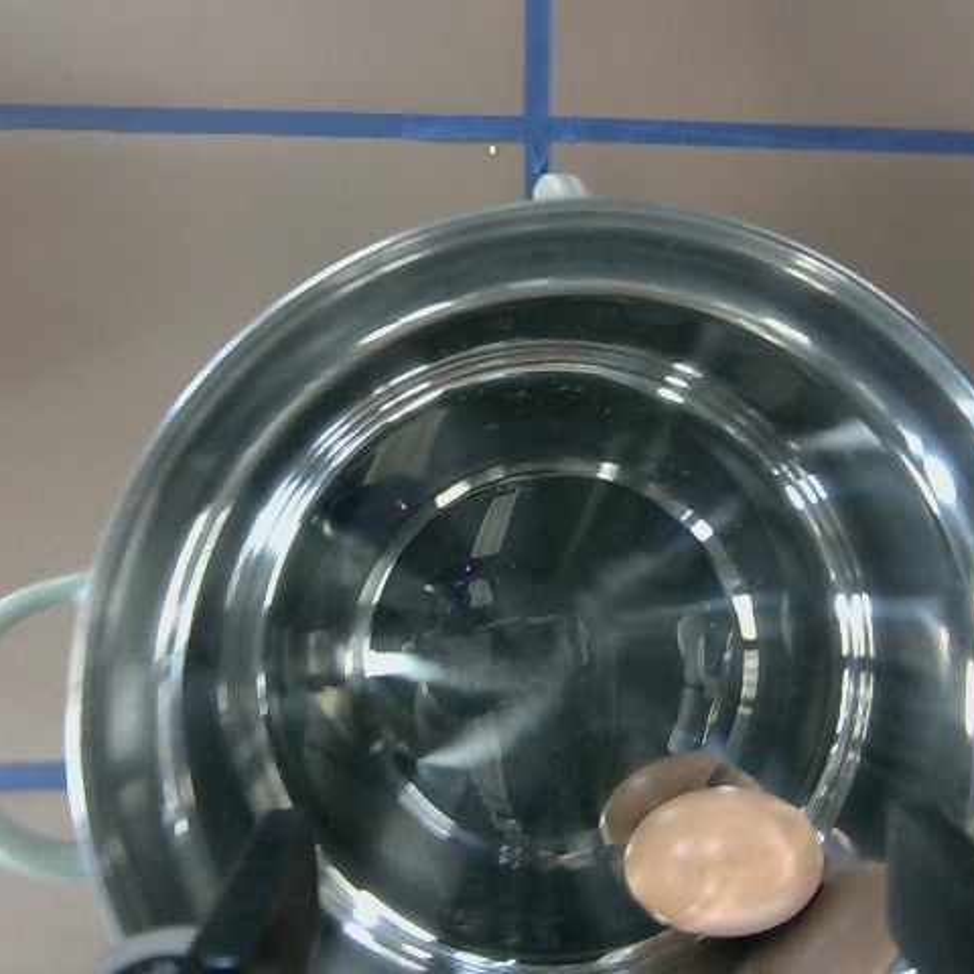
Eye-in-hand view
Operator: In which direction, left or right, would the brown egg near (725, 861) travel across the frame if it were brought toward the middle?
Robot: Left.
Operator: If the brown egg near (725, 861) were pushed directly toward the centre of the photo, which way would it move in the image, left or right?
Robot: Left.
